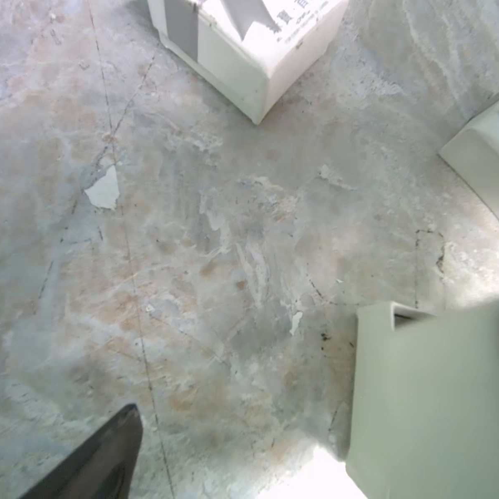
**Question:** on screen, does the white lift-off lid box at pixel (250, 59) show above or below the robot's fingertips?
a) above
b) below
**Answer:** a

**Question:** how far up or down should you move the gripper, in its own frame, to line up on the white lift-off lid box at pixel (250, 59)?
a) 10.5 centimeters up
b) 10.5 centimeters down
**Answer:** a

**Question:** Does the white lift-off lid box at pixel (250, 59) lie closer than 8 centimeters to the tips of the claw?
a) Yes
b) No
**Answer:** b

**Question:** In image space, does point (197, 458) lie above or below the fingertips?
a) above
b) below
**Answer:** b

